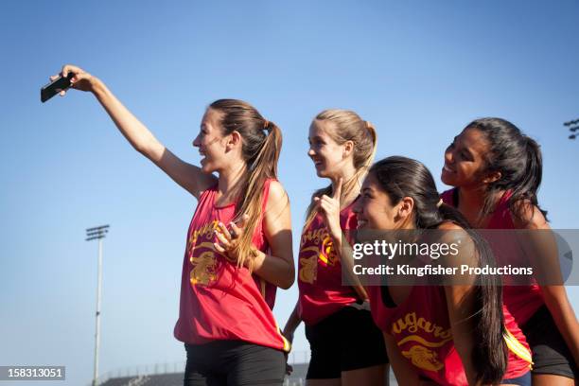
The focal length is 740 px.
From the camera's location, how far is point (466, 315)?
377cm

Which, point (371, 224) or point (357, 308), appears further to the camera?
point (357, 308)

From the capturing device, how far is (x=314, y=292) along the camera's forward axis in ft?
17.2

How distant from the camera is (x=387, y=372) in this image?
4988mm

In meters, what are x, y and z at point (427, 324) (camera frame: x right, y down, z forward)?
(0.73, 0.70, 3.94)

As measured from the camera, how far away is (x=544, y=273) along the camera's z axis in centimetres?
431

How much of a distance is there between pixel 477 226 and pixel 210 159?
1.80 m

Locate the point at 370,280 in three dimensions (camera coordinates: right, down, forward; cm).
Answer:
(48, 52, 440)

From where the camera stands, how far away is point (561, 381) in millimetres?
4309

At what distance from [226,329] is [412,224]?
4.09 feet

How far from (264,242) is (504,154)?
1648mm

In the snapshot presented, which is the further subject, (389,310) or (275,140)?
(275,140)

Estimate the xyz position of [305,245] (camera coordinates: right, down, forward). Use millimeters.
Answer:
(114, 385, 5430)

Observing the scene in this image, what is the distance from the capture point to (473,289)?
3.76 m

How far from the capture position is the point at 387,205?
4219 mm

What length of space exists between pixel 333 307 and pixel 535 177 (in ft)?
5.24

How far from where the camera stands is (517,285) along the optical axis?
4512 mm

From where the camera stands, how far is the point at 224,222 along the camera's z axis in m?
4.71

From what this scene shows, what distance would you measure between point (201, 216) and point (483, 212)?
1.82 meters

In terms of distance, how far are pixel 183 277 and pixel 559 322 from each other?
2306 mm
